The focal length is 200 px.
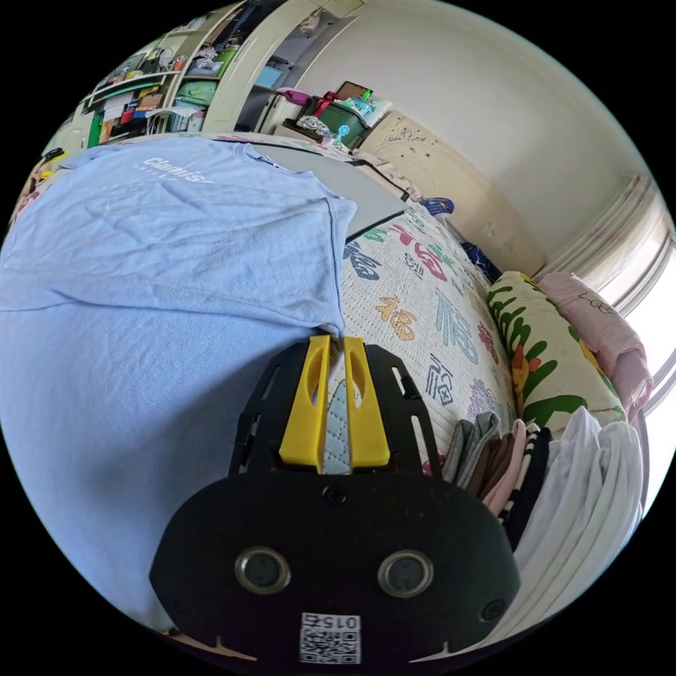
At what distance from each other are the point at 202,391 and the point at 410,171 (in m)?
2.45

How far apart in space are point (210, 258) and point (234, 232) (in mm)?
57

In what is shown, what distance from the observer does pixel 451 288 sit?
0.56 m

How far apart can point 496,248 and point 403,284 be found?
7.223 feet

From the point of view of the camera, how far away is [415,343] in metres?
0.30

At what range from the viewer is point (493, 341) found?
2.013 ft

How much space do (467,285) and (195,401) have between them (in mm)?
1004

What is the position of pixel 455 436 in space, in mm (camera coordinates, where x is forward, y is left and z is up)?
(247, -171, -132)

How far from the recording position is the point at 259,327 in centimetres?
16.4

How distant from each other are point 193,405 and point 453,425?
0.32m

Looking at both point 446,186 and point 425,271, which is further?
point 446,186

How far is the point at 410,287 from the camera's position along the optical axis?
0.38 metres

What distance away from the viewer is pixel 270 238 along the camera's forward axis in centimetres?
21.0

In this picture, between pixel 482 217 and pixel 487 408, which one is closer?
pixel 487 408

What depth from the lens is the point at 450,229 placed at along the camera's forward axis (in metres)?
1.64

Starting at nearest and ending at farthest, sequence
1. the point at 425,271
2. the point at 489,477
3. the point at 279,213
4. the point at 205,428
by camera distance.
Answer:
the point at 205,428, the point at 489,477, the point at 279,213, the point at 425,271

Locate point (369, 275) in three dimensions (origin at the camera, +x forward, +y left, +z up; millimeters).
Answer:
(323, -51, 120)

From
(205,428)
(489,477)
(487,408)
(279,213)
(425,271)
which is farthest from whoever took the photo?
(425,271)

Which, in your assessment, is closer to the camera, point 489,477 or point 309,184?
point 489,477

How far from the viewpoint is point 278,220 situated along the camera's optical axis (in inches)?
9.26

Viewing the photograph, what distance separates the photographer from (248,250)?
0.19 metres

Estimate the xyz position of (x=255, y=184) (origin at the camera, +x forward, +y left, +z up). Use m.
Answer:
(0.270, 0.150, 0.290)

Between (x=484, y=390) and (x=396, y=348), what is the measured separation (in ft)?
0.91
